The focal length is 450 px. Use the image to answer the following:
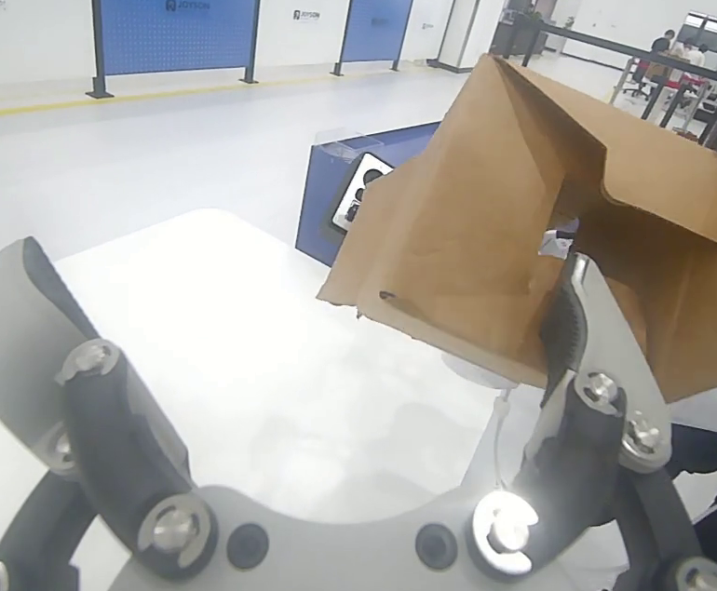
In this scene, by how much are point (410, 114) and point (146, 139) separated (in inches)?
100.08

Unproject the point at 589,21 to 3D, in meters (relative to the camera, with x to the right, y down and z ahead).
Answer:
(3.512, -4.100, 6.190)

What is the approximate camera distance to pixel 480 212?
0.397 ft

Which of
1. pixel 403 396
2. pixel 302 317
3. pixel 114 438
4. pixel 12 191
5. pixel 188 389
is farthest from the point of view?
pixel 12 191

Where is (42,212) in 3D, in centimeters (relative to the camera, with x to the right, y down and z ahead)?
(-135.0, -34.6, 181.0)

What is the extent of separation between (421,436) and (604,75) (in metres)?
6.987

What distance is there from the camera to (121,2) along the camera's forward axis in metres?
2.703

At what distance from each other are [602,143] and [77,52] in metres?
3.574

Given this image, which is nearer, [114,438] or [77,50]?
[114,438]

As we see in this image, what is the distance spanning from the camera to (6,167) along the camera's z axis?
2.018m

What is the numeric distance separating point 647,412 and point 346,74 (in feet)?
17.865

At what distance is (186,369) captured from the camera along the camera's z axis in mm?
527

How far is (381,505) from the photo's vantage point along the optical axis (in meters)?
0.452

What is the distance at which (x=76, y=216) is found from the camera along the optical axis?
1.844 m

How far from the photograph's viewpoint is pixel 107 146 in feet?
7.856

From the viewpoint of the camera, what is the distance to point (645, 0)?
5.727m

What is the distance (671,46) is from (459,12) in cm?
320.8

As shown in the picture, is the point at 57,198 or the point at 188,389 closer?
the point at 188,389

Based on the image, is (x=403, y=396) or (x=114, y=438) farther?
(x=403, y=396)

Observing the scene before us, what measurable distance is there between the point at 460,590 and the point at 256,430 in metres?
0.456

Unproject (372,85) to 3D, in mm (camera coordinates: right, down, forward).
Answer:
(168, -2372, 4792)

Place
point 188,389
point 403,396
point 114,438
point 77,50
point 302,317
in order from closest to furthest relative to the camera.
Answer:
point 114,438
point 188,389
point 403,396
point 302,317
point 77,50

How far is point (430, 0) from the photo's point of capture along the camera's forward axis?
5153mm
